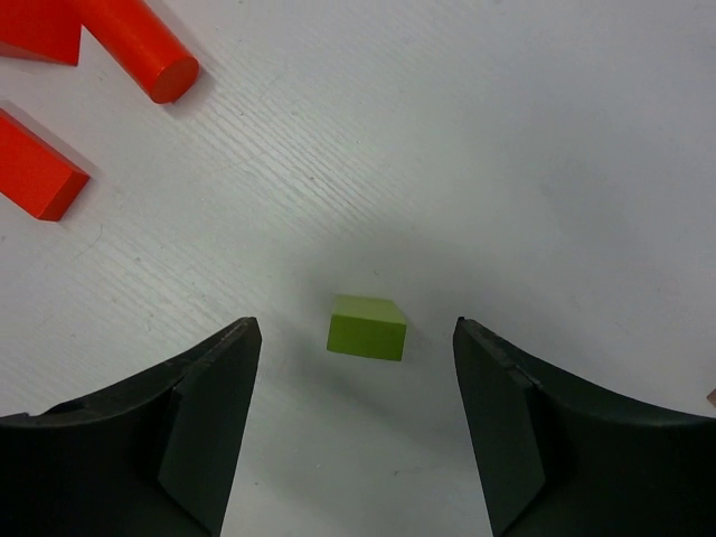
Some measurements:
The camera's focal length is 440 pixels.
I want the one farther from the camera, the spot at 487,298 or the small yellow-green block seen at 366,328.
The spot at 487,298 is farther.
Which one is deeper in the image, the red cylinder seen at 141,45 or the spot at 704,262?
The spot at 704,262 is farther.
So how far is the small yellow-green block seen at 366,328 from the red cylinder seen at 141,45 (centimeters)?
They're about 13.3cm apart.
